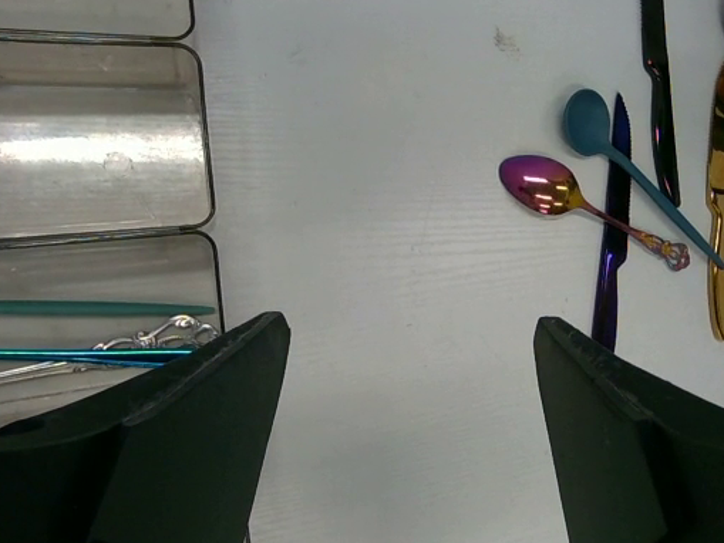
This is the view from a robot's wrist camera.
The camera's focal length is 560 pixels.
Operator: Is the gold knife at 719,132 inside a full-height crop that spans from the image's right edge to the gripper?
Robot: yes
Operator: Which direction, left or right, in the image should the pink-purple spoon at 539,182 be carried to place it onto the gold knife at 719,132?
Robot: right
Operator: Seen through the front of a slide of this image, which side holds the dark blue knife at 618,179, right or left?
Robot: right
